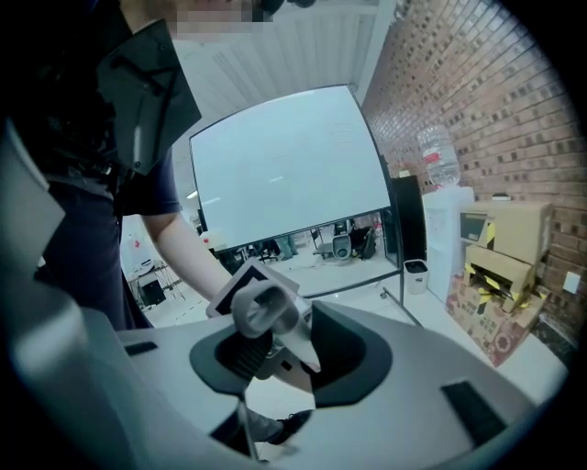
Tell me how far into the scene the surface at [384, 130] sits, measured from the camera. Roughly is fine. About 1.42m from the camera.
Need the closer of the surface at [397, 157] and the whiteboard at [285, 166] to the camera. The whiteboard at [285, 166] is the nearer one.
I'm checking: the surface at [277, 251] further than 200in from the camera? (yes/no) no
